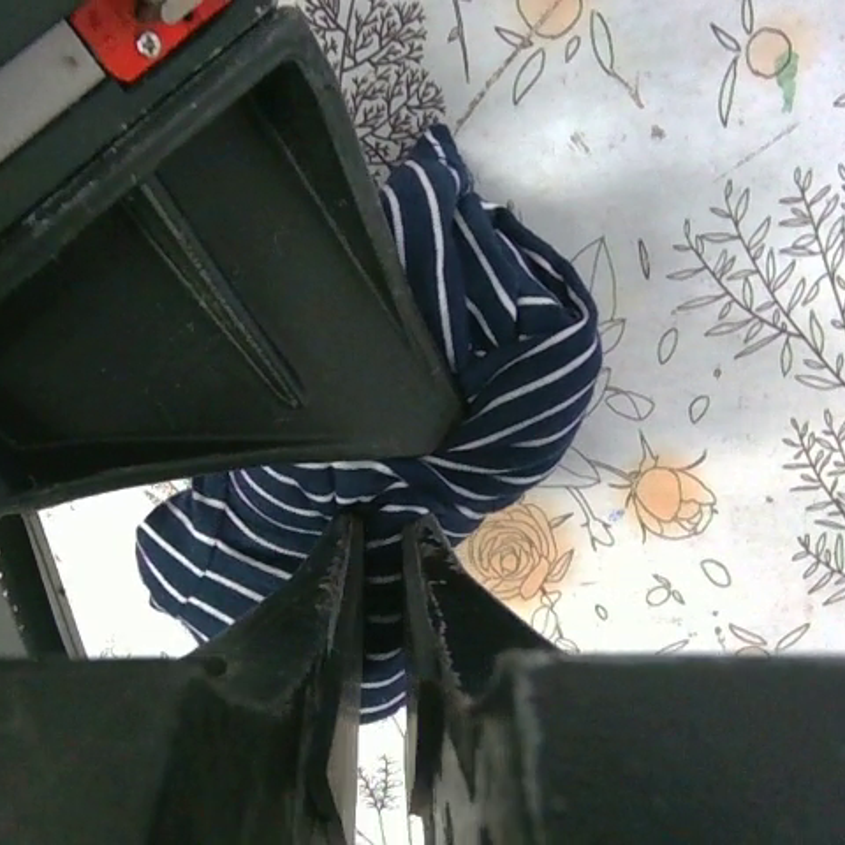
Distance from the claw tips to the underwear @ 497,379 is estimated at 37mm.
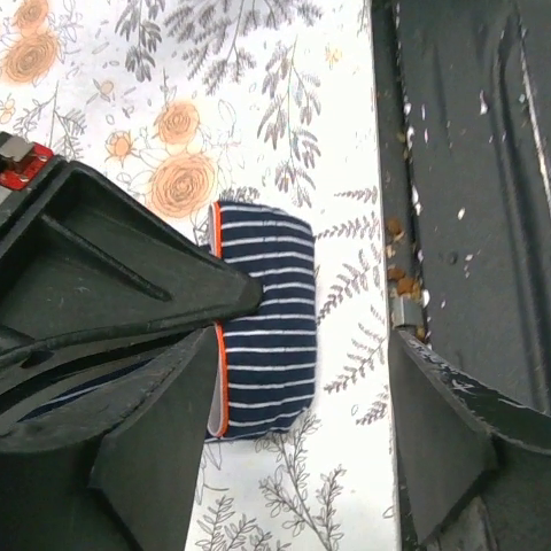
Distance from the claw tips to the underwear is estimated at 47mm.
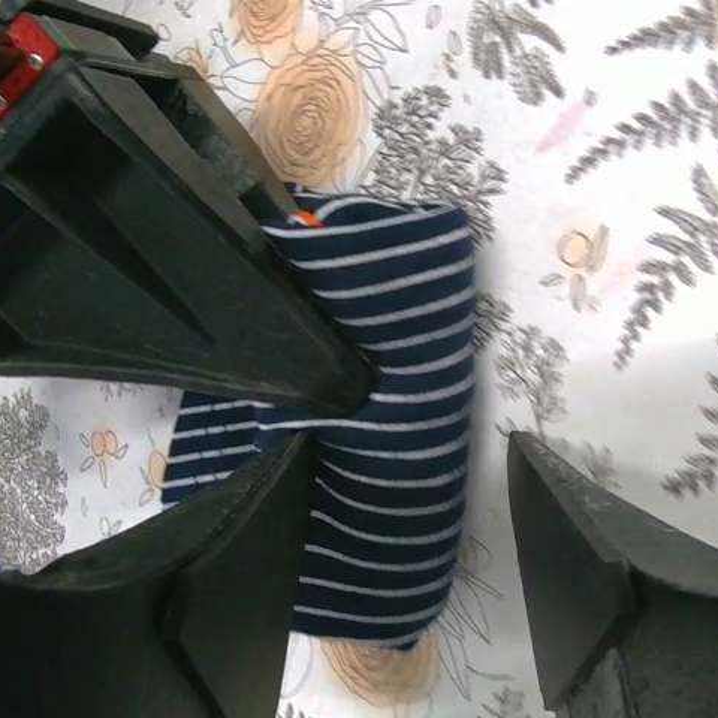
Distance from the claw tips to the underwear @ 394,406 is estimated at 13mm.
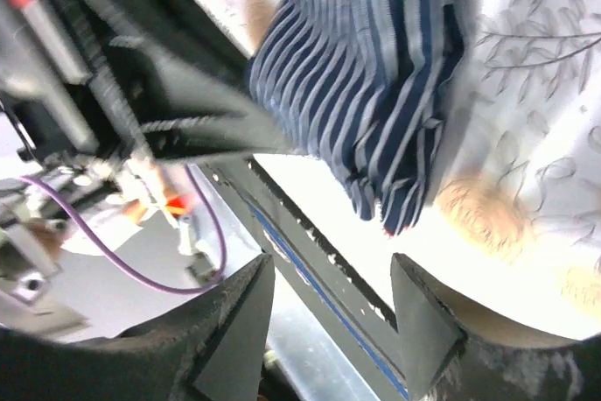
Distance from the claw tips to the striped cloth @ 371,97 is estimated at 64mm.
